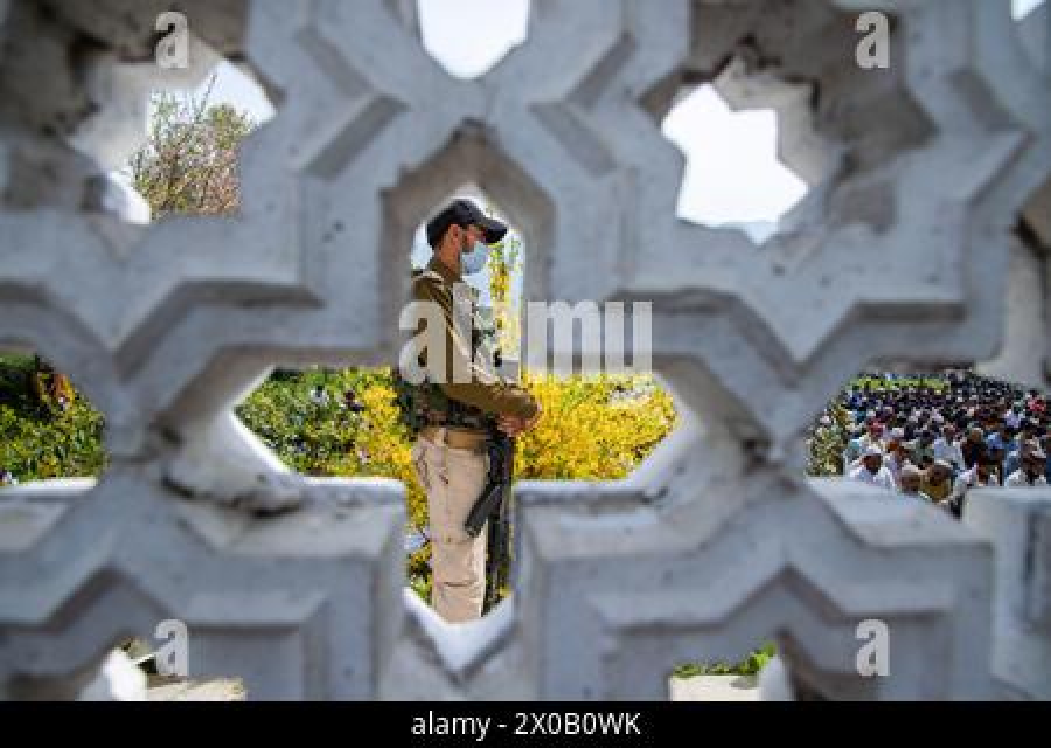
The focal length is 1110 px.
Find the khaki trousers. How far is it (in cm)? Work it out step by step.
Location: (447, 527)
Edge pixels: (442, 431), (463, 620)
Size in pixels = √((463 − 442)² + (620 − 431)²) = 190 px
Real size ≈ 73.9 cm
Depth = focal length × real size ÷ size in pixels = 1110 × 73.9 ÷ 190 = 431.7 cm
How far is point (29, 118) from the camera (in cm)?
207.3
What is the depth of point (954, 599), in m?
2.06
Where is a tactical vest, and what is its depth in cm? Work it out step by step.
Location: (435, 398)
Edge pixels: (416, 433), (472, 305)
Size in pixels = √((472 − 416)² + (433 − 305)²) = 140 px
Real size ≈ 54.4 cm
Depth = focal length × real size ÷ size in pixels = 1110 × 54.4 ÷ 140 = 431.3 cm
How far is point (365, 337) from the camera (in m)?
2.00
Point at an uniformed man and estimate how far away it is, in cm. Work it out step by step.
Location: (458, 405)
Edge pixels: (458, 199), (458, 620)
Size in pixels = 620 − 199 = 421 px
Real size ≈ 162.2 cm
Depth = focal length × real size ÷ size in pixels = 1110 × 162.2 ÷ 421 = 427.7 cm
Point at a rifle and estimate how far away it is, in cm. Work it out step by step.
Location: (496, 513)
Edge pixels: (486, 611), (498, 431)
Size in pixels = √((498 − 486)² + (611 − 431)²) = 180 px
Real size ≈ 70.6 cm
Depth = focal length × real size ÷ size in pixels = 1110 × 70.6 ÷ 180 = 435.4 cm
